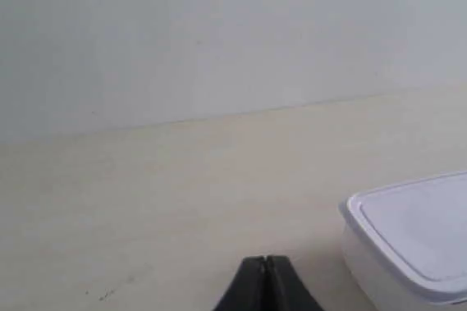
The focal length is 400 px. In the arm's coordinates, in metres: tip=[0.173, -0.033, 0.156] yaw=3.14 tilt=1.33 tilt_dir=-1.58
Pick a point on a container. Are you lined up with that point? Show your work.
Container: at (439, 247)
Going straight down, the gripper lands: below the image
Gap right in the image ≈ 0.143 m
Gap up in the image ≈ 0.153 m
Image right, in the arm's axes = (cos(yaw), sin(yaw)) = (cos(3.14), sin(3.14)) = (-1.000, 0.002)
Image up, in the arm's axes = (-sin(yaw), cos(yaw)) = (-0.002, -1.000)
Move = gap right × image right + gap up × image up = 0.143 × (-1.000, 0.002) + 0.153 × (-0.002, -1.000) = (-0.143, -0.153) m
Target = tip + move = (0.173, -0.033) + (-0.143, -0.153) = (0.030, -0.186) m
Length of the move = √((-0.143)² + (-0.153)²) = 0.209 m
Lined up (within 0.02 m)? 0.209 ≥ 0.02, so no
